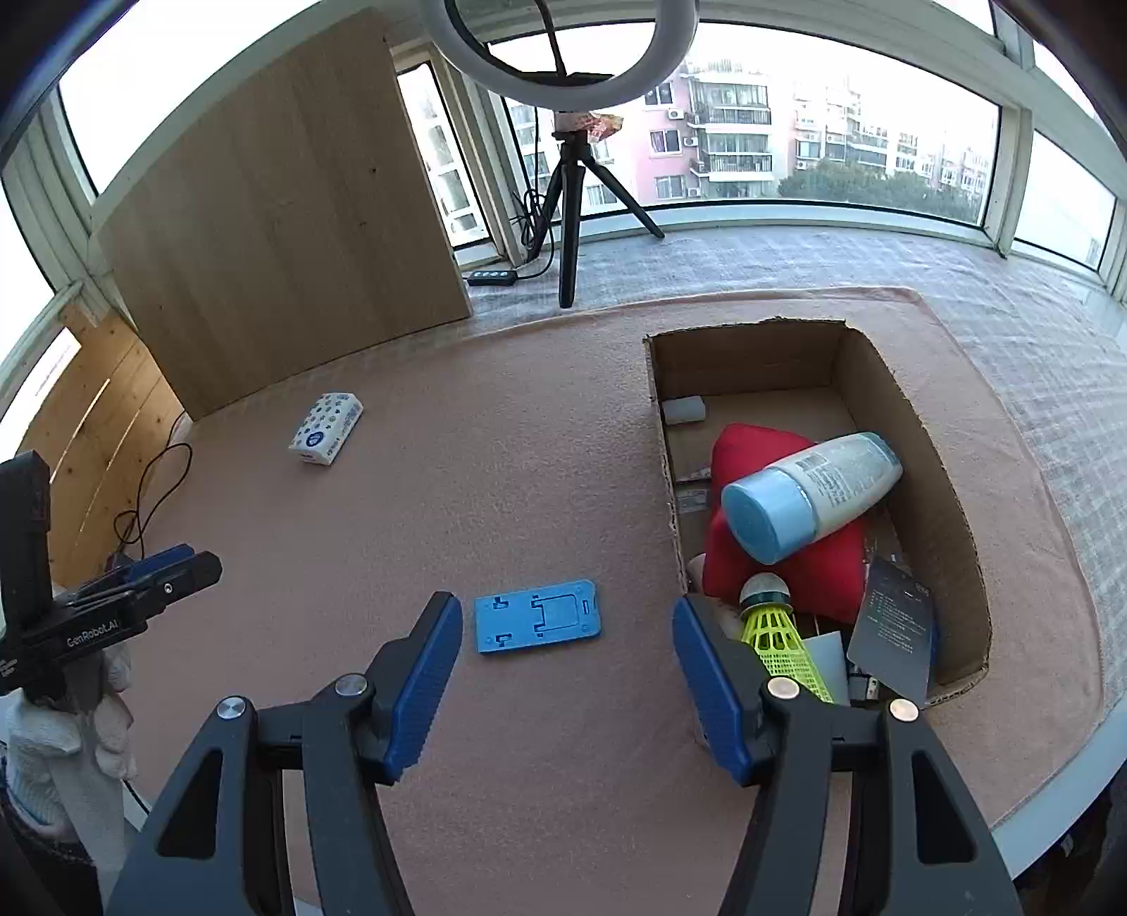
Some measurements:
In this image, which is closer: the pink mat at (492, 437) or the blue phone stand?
The blue phone stand.
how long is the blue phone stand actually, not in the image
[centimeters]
~7.6 centimetres.
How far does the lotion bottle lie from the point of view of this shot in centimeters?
~17.5 centimetres.
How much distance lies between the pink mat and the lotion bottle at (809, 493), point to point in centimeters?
~24.1 centimetres.
